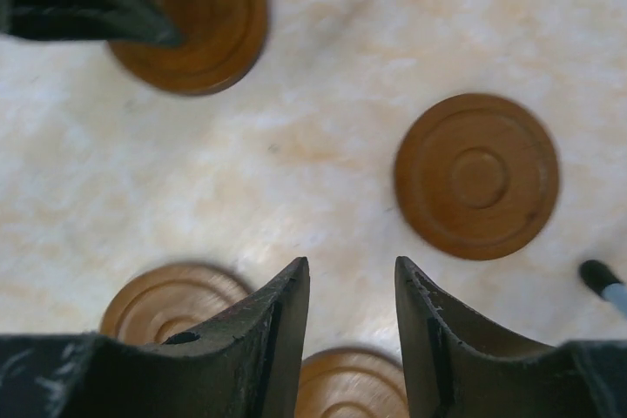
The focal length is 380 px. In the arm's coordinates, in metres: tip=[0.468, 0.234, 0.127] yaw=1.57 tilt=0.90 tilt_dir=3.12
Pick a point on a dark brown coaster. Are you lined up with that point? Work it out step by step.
Dark brown coaster: pixel (475, 165)
Spot straight below the gripper: (349, 246)
Error right in the picture ≈ 0.083 m
Error up in the picture ≈ 0.054 m
Picture right, in the arm's axes = (cos(yaw), sin(yaw)) = (cos(1.57), sin(1.57)) = (0.001, 1.000)
Picture up, in the arm's axes = (-sin(yaw), cos(yaw)) = (-1.000, 0.001)
Move = error right × picture right + error up × picture up = 0.083 × (0.001, 1.000) + 0.054 × (-1.000, 0.001) = (-0.054, 0.083) m
Goal = tip + move = (0.468, 0.234) + (-0.054, 0.083) = (0.414, 0.317) m
Distance to move = √((-0.054)² + 0.083²) = 0.099 m
Lined up (within 0.02 m)? 0.099 ≥ 0.02, so no
